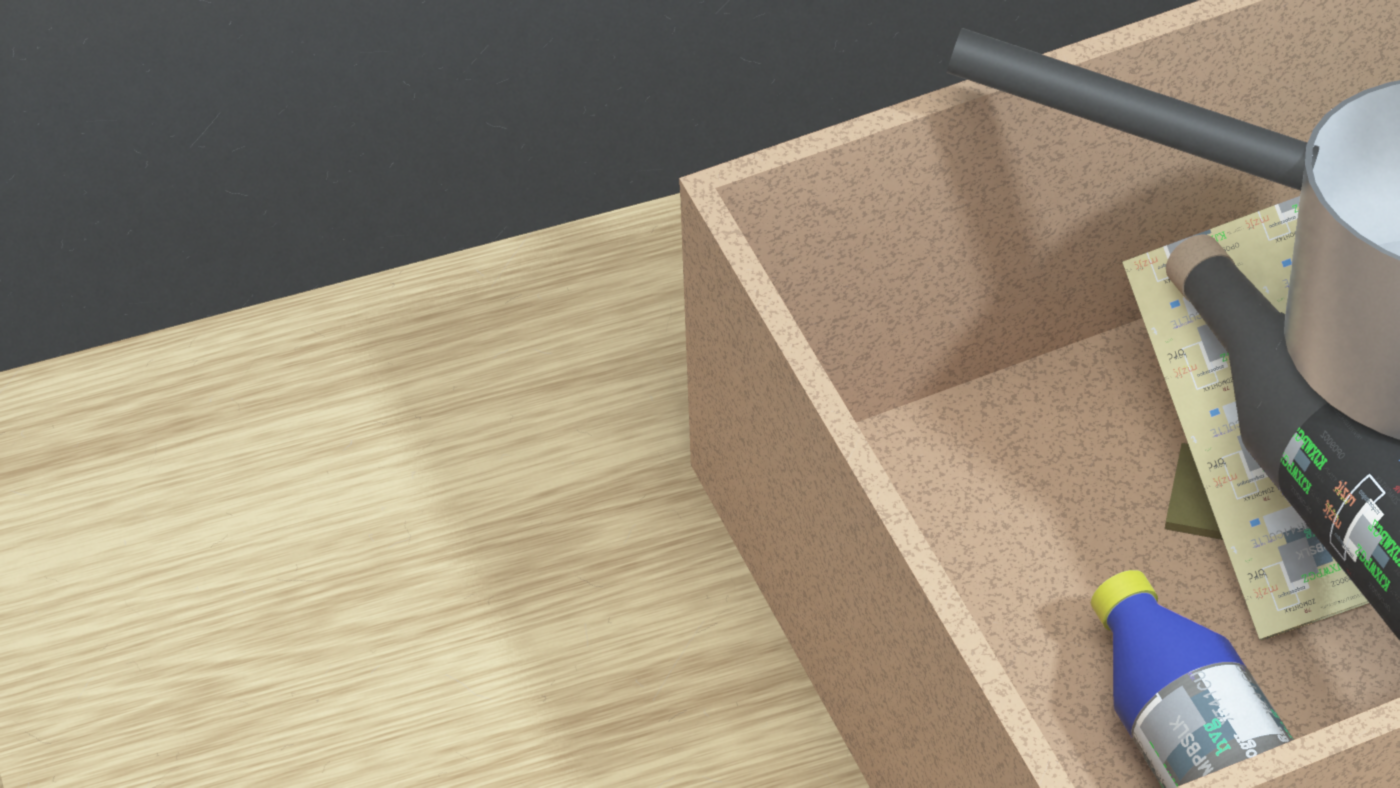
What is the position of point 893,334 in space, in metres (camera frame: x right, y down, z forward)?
(0.098, -0.030, 1.740)

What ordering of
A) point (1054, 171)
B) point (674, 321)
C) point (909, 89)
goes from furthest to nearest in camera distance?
point (909, 89)
point (674, 321)
point (1054, 171)

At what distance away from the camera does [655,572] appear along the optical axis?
5.679 feet

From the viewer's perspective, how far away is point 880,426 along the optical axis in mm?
1782

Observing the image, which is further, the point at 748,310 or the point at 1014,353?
the point at 1014,353

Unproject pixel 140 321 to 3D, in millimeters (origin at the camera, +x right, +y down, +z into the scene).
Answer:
(-343, -44, 2109)

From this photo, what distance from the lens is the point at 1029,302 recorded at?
5.805ft

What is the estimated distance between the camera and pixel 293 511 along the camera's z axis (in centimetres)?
176.0

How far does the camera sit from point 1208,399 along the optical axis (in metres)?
1.712

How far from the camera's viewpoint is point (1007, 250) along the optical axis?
172.8 cm

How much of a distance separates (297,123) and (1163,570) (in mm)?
610

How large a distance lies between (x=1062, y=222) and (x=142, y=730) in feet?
1.709

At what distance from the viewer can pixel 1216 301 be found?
1674 millimetres

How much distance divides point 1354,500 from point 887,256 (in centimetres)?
27.2

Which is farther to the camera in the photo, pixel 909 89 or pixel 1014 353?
pixel 909 89

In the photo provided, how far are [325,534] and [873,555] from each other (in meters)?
0.361

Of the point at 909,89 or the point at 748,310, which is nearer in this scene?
the point at 748,310

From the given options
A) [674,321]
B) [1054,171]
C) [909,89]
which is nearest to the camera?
[1054,171]

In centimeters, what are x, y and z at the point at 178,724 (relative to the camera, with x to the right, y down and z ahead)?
(-25.5, 16.1, 168.0)

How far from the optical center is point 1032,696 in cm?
167.6

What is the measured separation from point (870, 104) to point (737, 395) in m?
0.579

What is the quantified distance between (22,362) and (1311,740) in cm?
97.8

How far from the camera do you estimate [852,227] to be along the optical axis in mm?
1661
